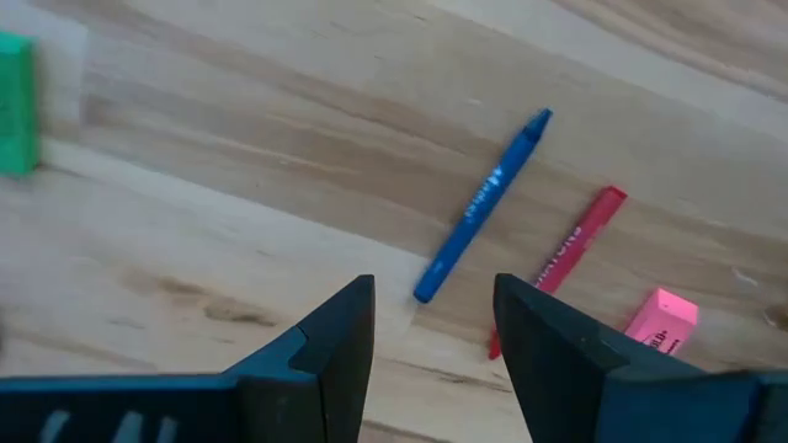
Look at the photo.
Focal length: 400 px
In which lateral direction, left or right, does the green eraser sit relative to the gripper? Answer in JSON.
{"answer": "left"}
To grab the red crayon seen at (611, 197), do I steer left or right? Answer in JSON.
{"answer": "right"}
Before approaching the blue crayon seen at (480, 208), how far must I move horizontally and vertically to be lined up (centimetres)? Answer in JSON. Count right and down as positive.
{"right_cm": 2, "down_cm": -1}
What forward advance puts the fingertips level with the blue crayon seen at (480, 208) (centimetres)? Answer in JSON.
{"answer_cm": 5}
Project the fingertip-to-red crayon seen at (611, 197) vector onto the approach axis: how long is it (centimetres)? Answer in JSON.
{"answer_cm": 5}
